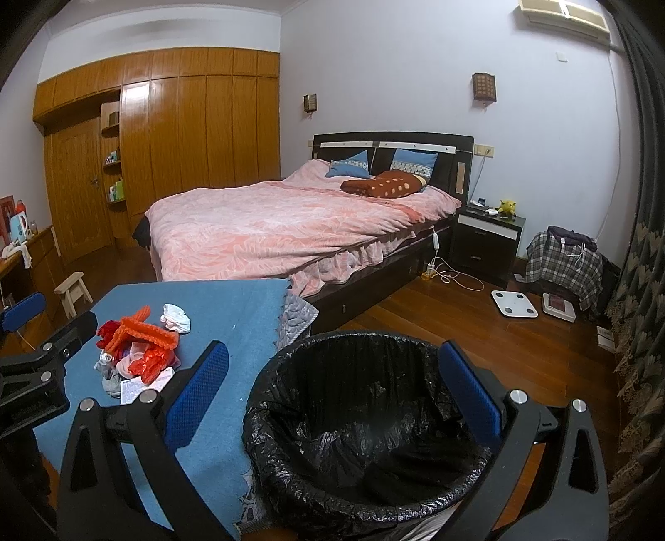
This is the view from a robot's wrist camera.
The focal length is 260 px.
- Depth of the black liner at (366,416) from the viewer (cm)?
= 41.8
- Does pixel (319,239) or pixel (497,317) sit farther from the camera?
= pixel (497,317)
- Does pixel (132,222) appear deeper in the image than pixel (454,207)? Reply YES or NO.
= YES
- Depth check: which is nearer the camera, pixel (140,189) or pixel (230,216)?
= pixel (230,216)
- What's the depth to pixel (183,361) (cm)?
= 37.3
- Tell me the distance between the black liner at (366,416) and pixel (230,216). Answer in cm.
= 104.8
